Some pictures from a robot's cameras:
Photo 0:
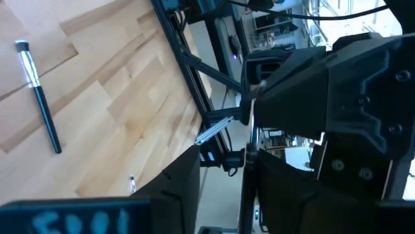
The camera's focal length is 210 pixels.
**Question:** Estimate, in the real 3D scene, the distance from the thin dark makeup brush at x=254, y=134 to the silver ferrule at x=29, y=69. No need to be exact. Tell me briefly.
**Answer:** Somewhere around 278mm.

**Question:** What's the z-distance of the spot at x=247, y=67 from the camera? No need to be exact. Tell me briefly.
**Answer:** About 193mm.

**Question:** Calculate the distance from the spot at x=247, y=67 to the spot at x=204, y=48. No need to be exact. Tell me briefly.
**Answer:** Approximately 758mm.

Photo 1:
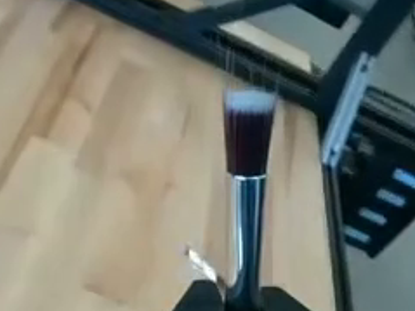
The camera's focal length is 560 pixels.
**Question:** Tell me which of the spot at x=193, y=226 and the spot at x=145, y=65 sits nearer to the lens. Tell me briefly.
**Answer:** The spot at x=193, y=226 is nearer.

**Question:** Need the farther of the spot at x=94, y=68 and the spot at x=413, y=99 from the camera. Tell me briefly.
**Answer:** That's the spot at x=413, y=99.

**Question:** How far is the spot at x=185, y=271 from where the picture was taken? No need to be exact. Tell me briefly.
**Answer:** Somewhere near 471mm.

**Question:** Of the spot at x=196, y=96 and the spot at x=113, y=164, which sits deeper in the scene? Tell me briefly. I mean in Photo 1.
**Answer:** I think the spot at x=196, y=96.

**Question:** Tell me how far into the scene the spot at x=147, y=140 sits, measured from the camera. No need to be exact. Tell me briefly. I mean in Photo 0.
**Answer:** Depth: 428mm.

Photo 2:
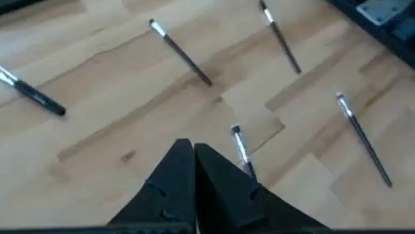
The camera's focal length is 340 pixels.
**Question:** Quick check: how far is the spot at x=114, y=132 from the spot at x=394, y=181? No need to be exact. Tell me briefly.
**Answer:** ~364mm

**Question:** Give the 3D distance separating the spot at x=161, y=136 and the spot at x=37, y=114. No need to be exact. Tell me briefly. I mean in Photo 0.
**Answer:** They're about 256mm apart.

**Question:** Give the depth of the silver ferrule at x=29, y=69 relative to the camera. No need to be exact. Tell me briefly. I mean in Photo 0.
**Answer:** It's 240mm away.

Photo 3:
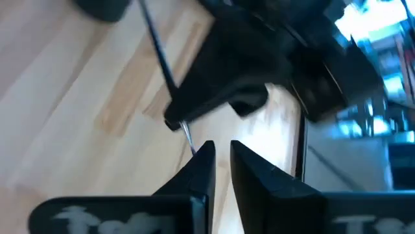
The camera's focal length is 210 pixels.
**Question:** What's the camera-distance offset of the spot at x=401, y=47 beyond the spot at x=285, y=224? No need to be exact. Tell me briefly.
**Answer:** That's about 2876mm.

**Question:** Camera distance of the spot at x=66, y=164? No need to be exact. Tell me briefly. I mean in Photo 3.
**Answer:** About 251mm.

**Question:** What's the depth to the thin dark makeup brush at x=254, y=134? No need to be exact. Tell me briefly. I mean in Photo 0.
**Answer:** Around 96mm.

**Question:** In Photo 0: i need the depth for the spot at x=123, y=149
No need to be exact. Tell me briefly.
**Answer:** Maybe 363mm.

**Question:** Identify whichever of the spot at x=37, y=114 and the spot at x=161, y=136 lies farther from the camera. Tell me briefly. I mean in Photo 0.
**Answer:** The farther one is the spot at x=161, y=136.

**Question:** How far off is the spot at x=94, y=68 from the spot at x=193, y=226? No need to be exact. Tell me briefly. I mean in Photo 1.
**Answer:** Looks like 228mm.

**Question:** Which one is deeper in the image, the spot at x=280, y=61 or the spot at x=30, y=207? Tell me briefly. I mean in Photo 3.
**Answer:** The spot at x=30, y=207.

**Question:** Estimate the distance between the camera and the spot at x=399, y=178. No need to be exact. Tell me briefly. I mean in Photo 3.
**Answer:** I'd say 3906mm.

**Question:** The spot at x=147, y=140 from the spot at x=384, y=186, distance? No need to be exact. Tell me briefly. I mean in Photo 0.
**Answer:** About 379mm apart.

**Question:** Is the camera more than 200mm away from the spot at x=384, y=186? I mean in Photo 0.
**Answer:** No

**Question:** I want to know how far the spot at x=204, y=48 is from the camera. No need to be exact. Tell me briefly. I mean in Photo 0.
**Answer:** That's 905mm.

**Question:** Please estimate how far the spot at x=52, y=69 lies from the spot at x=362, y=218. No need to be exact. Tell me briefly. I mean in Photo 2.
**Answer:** My estimate is 425mm.

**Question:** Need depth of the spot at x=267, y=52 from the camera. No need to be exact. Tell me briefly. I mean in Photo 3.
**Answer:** It's 123mm away.

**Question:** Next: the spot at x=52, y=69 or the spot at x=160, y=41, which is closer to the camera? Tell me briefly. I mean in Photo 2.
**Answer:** The spot at x=52, y=69 is in front.

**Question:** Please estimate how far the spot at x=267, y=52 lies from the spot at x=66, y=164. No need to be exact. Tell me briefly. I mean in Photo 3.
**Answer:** ~258mm

